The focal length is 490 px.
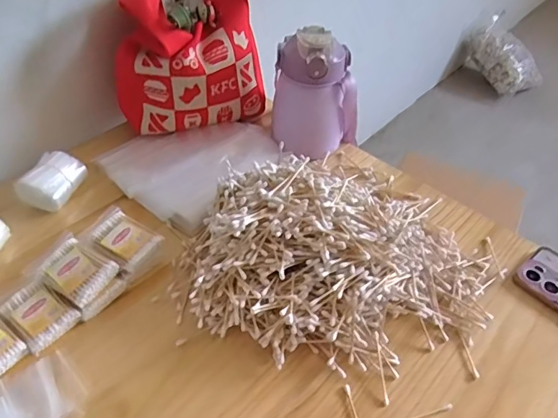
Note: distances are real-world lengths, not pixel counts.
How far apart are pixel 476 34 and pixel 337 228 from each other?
70.10 inches

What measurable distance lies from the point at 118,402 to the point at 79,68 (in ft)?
1.530

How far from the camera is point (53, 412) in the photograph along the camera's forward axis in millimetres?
452

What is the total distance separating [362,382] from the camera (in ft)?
1.595

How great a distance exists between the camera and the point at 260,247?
520 mm

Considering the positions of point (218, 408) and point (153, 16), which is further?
point (153, 16)

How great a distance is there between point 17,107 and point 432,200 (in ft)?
1.927

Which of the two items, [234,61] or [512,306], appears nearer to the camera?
[512,306]

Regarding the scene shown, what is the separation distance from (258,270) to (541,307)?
329 mm

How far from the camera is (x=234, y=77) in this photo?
2.337 ft

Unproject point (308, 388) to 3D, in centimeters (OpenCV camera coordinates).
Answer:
(2.9, 17.7, 48.1)

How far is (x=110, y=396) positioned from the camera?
47.2 cm

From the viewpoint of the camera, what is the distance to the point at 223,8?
2.263 ft

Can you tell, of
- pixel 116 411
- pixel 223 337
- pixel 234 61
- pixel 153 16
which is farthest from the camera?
pixel 234 61

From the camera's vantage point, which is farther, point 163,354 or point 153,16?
point 153,16

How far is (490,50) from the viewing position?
197.1cm

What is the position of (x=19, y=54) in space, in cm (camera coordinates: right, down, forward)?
(-33.8, -20.1, 63.5)

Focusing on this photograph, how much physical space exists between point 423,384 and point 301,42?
43.5 centimetres

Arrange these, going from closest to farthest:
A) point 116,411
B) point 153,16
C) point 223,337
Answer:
point 116,411, point 223,337, point 153,16

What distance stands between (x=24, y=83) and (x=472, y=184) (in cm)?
118.4

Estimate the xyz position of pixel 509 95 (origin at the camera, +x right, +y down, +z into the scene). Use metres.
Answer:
(0.879, -0.433, 1.861)

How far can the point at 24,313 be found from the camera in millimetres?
512

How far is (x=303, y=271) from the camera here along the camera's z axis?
531 millimetres
